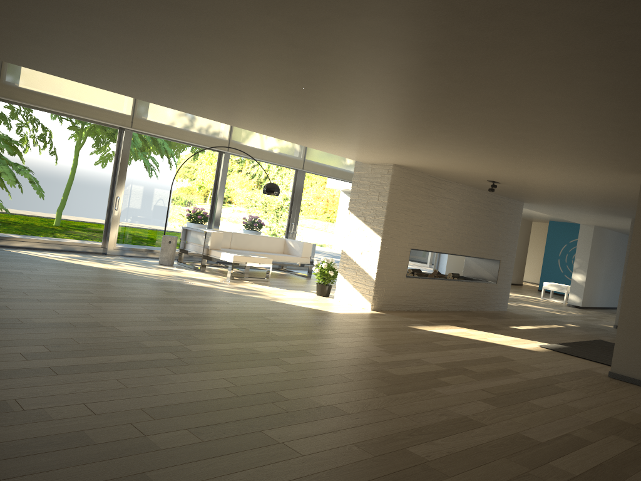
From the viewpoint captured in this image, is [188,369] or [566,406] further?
[566,406]

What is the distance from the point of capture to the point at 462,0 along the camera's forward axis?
6.98 feet

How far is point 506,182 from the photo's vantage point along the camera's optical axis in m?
7.42

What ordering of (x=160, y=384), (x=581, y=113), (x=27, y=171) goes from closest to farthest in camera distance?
(x=160, y=384) < (x=581, y=113) < (x=27, y=171)

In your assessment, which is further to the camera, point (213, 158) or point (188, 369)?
point (213, 158)

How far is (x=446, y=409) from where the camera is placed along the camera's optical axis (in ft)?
11.4

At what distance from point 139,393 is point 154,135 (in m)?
7.17

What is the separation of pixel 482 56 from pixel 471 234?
6357mm

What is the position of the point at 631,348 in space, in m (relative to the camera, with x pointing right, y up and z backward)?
(2.90, -1.07, -5.18)

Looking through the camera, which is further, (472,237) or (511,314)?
(511,314)

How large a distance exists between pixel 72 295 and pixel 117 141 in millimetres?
4443

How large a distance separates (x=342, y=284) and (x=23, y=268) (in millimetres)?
3972

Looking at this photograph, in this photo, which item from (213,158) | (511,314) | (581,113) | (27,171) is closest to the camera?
(581,113)

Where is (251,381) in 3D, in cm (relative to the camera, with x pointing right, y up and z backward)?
(-42, -92, -343)

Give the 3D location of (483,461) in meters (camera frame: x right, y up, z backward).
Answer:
(0.80, -1.11, -2.72)

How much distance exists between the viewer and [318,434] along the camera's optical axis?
2.73m

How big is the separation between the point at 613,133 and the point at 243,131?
297 inches

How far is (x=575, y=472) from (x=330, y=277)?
210 inches

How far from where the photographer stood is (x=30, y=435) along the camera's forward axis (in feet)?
7.39

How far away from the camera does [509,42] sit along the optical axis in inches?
97.5

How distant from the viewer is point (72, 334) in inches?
154

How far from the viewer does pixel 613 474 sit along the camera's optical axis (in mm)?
2804

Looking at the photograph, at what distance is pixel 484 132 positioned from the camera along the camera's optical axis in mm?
4459
